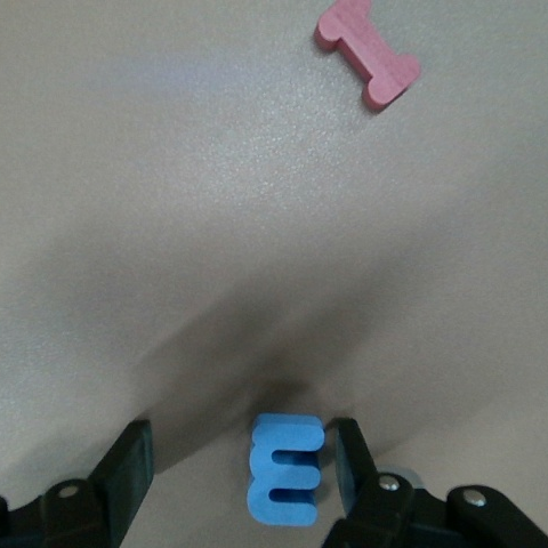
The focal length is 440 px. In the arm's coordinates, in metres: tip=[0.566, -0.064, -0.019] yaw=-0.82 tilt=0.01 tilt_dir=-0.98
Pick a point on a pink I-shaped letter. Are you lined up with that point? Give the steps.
Pink I-shaped letter: at (368, 53)
Spot straight below the gripper: (243, 436)
Gap right in the image ~ 0.039 m
Gap up in the image ~ 0.127 m
Image right, in the arm's axes = (cos(yaw), sin(yaw)) = (cos(-0.82), sin(-0.82)) = (0.682, -0.731)
Image up, in the arm's axes = (-sin(yaw), cos(yaw)) = (0.731, 0.682)
Move = gap right * image right + gap up * image up = 0.039 * (0.682, -0.731) + 0.127 * (0.731, 0.682) = (0.119, 0.058) m
New position = tip + move = (0.566, -0.064) + (0.119, 0.058) = (0.685, -0.006) m
Length of the move = sqrt(0.119**2 + 0.058**2) = 0.132 m
Lined up (within 0.02 m)? 0.132 >= 0.02, so no
